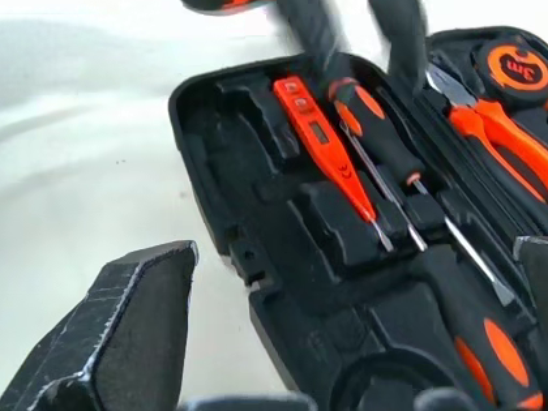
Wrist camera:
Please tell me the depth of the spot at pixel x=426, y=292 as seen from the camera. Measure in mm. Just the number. 237
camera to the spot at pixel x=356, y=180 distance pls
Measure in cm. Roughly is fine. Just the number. 27
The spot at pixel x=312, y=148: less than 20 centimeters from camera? no
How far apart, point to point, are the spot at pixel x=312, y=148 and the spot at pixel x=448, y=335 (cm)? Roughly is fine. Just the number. 12
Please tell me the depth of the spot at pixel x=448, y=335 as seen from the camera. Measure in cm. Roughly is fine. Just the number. 23
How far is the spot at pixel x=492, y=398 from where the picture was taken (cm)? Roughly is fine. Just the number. 21
